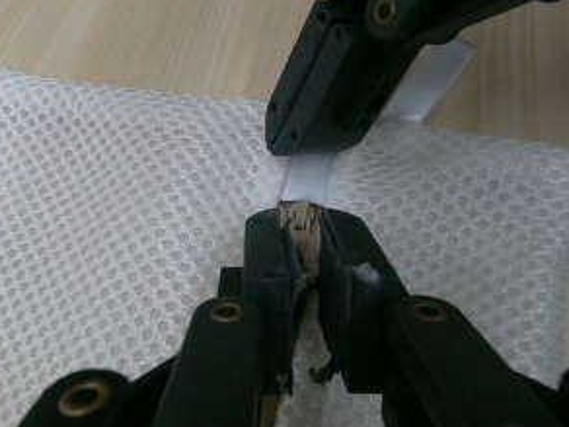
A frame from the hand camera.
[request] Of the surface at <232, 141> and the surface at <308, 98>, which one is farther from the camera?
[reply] surface at <232, 141>
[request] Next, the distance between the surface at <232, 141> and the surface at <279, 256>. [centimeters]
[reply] 6.0
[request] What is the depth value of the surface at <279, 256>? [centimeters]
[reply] 8.1
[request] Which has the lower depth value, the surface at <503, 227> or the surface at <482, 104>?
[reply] surface at <503, 227>
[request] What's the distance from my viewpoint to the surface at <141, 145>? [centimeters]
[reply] 13.3
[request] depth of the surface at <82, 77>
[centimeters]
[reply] 14.9
